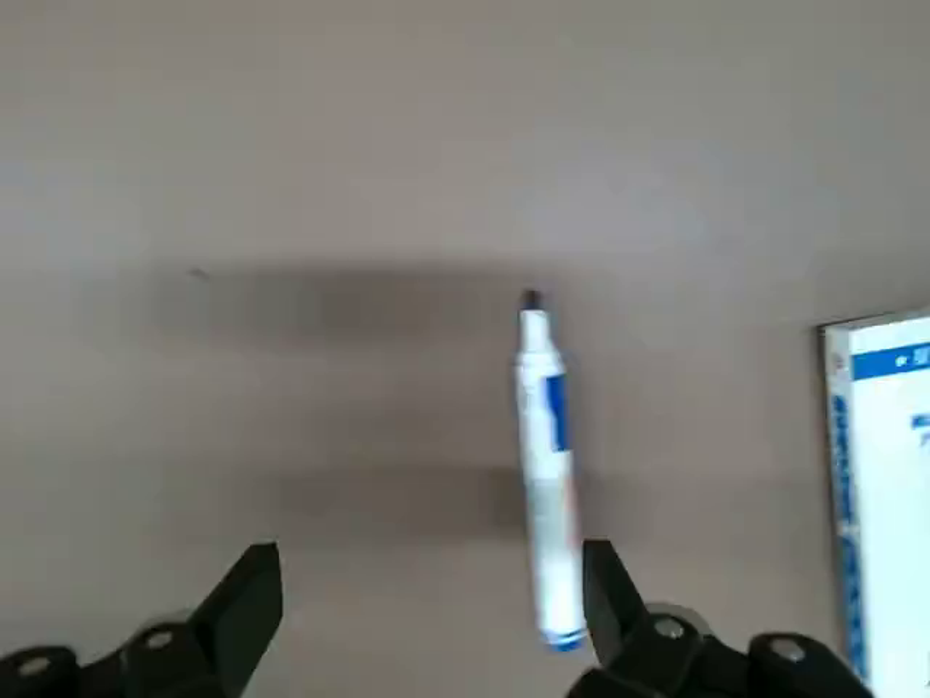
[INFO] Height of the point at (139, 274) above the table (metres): 0.000
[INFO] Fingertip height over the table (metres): 0.064
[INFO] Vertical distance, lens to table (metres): 0.209
